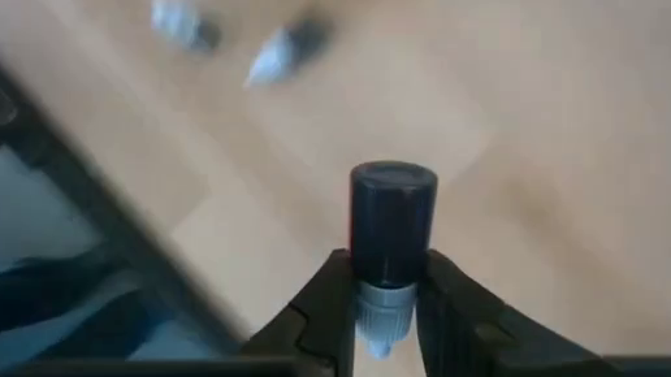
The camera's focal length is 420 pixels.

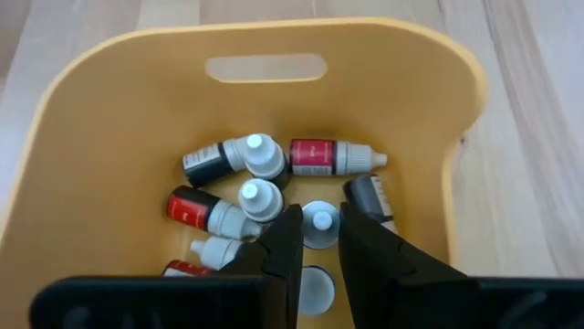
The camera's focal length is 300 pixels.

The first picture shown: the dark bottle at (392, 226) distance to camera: 88 mm
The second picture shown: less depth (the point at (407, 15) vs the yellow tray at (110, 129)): the yellow tray at (110, 129)
